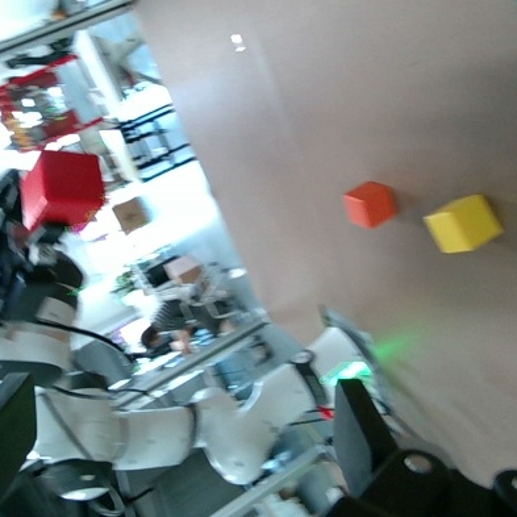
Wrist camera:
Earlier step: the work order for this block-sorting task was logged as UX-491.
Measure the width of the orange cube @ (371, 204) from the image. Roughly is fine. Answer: approximately 77mm
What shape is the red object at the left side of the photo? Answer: a cube
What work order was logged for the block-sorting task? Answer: The work order logged was UX-491.
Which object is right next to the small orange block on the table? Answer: the yellow block
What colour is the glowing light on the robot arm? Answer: green
